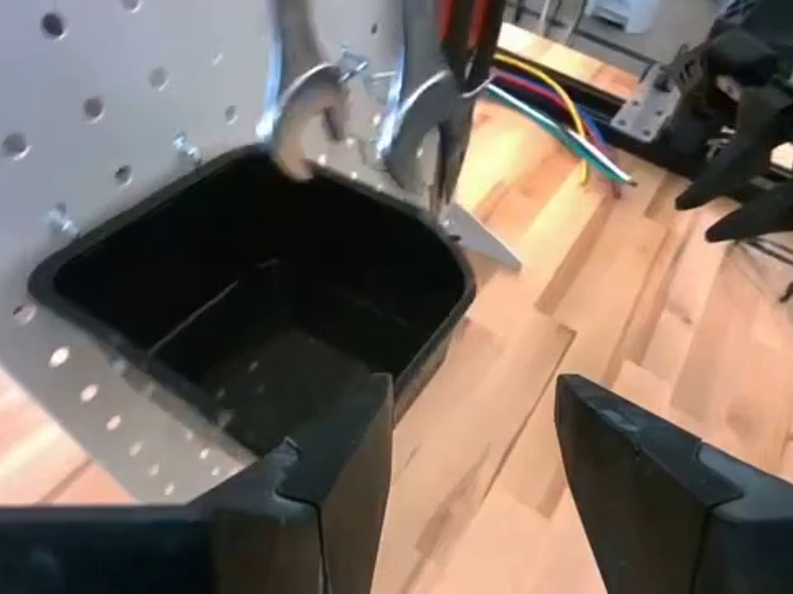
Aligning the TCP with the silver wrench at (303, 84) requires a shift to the left.
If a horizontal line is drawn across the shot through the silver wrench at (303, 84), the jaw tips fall below it.
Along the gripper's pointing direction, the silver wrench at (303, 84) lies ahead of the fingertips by 14.1 centimetres.
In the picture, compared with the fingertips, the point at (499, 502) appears lower.
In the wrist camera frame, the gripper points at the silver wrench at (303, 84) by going up.
